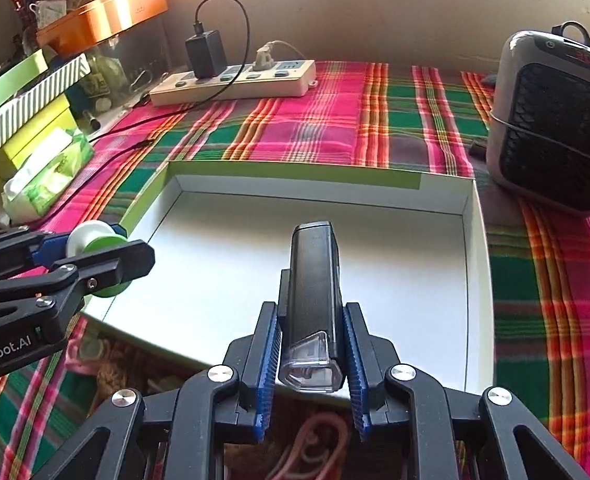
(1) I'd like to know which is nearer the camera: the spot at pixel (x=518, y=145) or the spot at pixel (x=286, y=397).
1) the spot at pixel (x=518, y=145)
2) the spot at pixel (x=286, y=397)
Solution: 2
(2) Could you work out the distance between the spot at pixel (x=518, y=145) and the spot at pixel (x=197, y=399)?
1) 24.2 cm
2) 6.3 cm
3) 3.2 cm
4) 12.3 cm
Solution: 1
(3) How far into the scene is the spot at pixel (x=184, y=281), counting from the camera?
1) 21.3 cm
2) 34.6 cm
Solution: 1
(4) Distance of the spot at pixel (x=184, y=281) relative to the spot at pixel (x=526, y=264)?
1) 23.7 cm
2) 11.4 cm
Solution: 1
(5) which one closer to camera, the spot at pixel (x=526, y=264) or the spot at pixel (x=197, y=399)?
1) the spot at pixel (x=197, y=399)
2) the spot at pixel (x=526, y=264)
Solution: 1
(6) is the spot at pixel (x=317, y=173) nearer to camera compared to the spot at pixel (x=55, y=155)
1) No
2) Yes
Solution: 2
